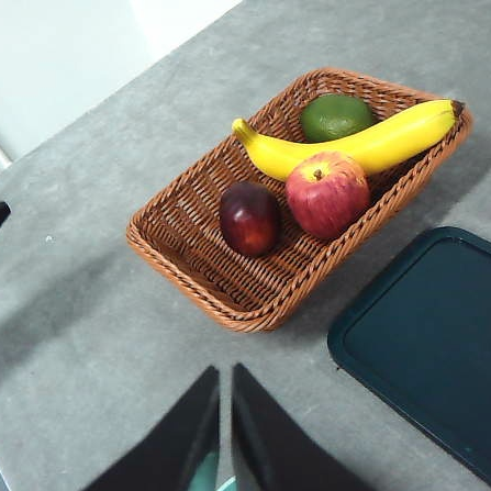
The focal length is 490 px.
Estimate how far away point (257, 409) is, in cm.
9.6
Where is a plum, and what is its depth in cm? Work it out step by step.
Location: (249, 218)
Edges: (249, 181), (249, 256)
Apparent span = 256 - 181 = 75 px
Actual span ≈ 6.7 cm
Distance from the camera = focal length * actual span / apparent span = 490 * 6.7 / 75 = 43.8 cm
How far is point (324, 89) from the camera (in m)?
0.523
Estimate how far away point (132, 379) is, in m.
0.436
